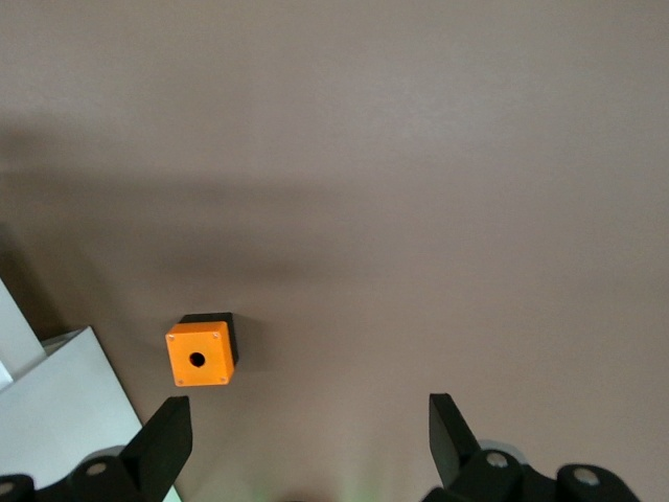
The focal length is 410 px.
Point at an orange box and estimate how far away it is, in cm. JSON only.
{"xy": [201, 342], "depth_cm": 52.6}
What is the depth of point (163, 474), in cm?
13.1
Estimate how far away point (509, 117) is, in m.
0.500
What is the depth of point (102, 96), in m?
0.503
